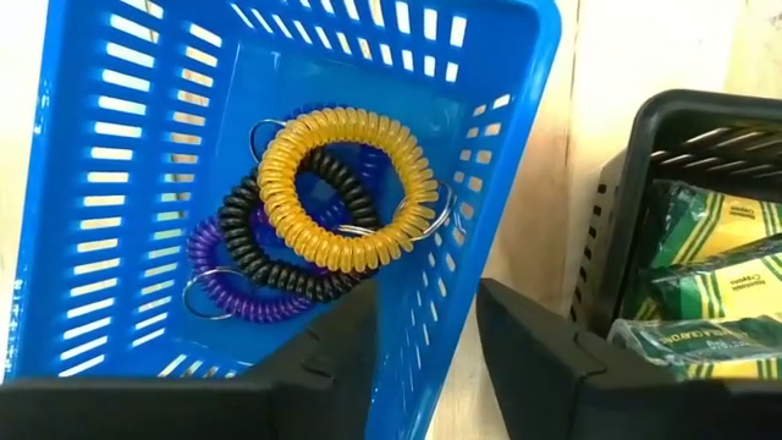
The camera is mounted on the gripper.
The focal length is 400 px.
(1) Which half of the photo would a careless crop have to discard to lose the part of the blue basket at (169, 71), right or left?
Solution: Left
(2) To slide the black basket at (706, 135) to the horizontal centre of the photo, which way should it move, right or left?
Solution: Left
